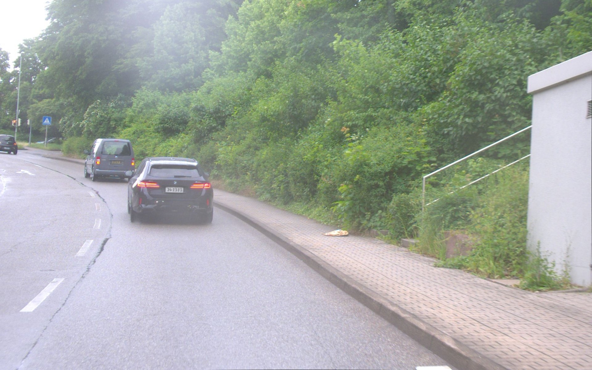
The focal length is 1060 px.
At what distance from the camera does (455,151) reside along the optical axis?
20.5 metres

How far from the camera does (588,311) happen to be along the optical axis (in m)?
10.4

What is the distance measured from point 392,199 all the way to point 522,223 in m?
5.94

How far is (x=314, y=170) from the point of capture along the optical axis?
26893mm

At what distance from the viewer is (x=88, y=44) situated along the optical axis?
73.2 metres

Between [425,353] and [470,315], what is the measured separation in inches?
61.9

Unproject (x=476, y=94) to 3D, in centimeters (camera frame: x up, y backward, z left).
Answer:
(164, -2013, -348)

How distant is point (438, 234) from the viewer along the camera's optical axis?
1649 cm

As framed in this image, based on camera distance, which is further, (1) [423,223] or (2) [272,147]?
(2) [272,147]

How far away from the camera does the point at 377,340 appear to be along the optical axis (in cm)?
914

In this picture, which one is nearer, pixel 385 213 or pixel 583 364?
pixel 583 364

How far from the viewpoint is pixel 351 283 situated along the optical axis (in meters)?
12.7

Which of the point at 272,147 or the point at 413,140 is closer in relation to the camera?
the point at 413,140

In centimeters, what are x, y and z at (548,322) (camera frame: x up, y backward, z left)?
(-125, -944, -227)

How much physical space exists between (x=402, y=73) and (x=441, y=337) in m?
15.4

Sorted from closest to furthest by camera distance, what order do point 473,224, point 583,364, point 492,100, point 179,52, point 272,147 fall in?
point 583,364 → point 473,224 → point 492,100 → point 272,147 → point 179,52

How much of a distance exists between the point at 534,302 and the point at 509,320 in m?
1.53

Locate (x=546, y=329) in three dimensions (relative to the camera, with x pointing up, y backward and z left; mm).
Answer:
(-1272, -9101, -2174)

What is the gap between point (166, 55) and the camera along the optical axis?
67.1 m

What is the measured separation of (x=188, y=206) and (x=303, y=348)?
14.8 metres

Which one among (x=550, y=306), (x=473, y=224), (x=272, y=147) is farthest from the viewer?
(x=272, y=147)

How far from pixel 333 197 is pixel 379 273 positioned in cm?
1140

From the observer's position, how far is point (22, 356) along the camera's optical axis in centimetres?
820
